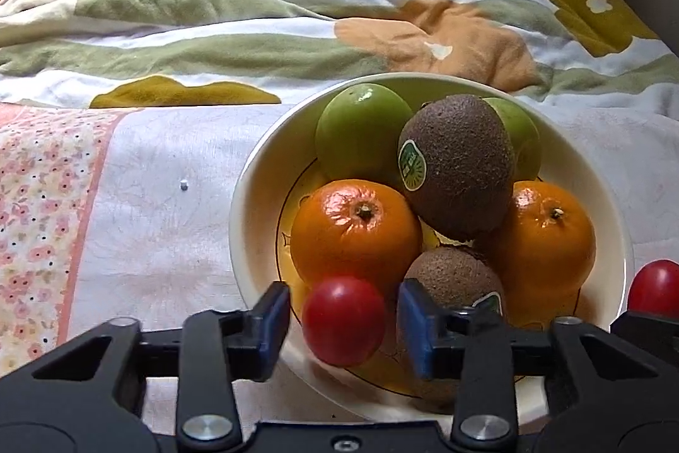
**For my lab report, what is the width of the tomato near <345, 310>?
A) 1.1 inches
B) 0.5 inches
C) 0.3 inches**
A)

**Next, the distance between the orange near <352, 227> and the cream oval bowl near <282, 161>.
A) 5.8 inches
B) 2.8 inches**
B)

